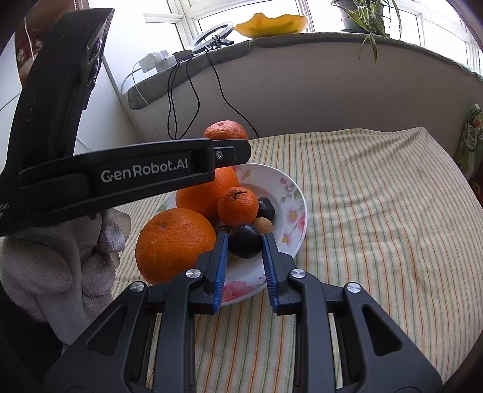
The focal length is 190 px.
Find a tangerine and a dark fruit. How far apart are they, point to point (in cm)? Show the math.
Tangerine: pixel (171, 240), depth ≈ 12.2 cm
Dark fruit: pixel (245, 238), depth ≈ 11.2 cm
Gap in the image plane ≈ 5.2 cm
Depth gap = 12.2 − 11.2 = 1.0 cm
Total distance = √(gap in the image plane² + depth gap²) = √(5.2² + 1.0²) = 5.3 cm
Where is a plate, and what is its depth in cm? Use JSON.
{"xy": [245, 274], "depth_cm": 14.4}
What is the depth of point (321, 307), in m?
0.05
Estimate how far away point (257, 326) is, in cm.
12.3
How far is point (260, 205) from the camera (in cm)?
18.4
